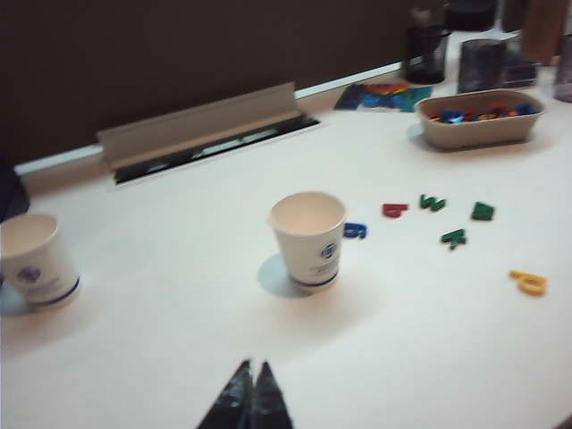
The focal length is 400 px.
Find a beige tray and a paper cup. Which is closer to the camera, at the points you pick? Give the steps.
Beige tray: at (445, 136), depth: about 60.6 cm
Paper cup: at (307, 219), depth: about 42.0 cm
Compare the depths: 42.0 < 60.6
Closer: paper cup
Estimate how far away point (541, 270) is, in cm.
41.0
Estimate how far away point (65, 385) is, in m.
0.35
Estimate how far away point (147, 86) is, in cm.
69.5
